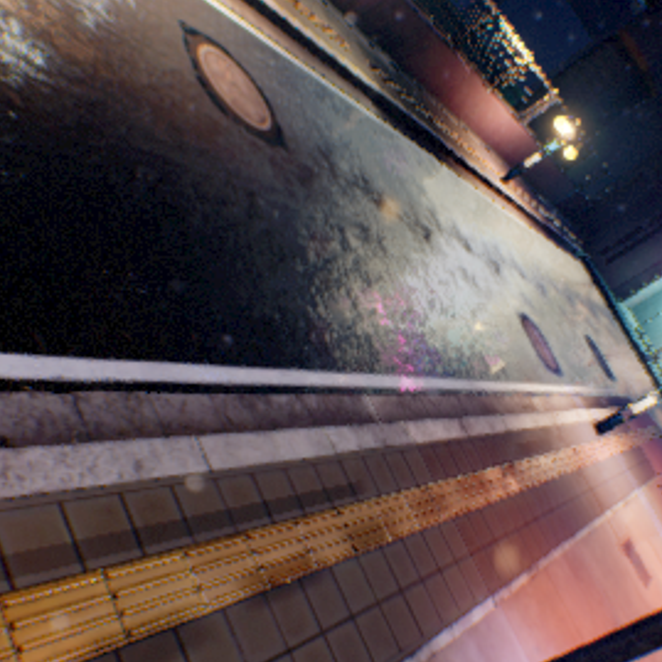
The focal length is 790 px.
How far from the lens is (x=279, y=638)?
4126 mm

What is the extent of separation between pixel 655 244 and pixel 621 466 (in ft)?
57.2

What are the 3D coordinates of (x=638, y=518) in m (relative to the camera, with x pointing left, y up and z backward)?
(-5.10, -3.10, -12.30)

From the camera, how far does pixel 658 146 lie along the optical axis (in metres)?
54.5

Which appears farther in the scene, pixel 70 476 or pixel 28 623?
pixel 70 476

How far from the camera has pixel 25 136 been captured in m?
5.27

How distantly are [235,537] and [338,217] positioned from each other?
544 cm

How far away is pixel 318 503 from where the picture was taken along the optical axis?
5124 millimetres

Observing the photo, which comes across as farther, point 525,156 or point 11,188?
point 525,156

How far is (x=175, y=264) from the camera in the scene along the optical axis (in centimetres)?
581

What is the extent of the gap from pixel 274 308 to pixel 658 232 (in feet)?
82.2

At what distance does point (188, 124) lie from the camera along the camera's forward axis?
7.29 meters

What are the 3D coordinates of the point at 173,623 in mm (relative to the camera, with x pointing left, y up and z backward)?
(687, -1332, -3650)

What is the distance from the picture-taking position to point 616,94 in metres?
25.9

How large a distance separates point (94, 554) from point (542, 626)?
15.6 feet

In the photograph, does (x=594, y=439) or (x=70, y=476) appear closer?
(x=70, y=476)

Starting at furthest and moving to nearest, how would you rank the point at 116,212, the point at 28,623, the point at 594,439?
the point at 594,439 → the point at 116,212 → the point at 28,623

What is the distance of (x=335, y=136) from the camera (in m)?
10.9

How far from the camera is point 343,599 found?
4747 millimetres

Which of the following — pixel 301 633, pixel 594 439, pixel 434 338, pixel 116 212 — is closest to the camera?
pixel 301 633

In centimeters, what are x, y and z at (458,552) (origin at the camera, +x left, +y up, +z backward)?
(-108, -183, -634)

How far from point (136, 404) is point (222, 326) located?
1342 millimetres

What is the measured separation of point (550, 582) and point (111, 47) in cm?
631
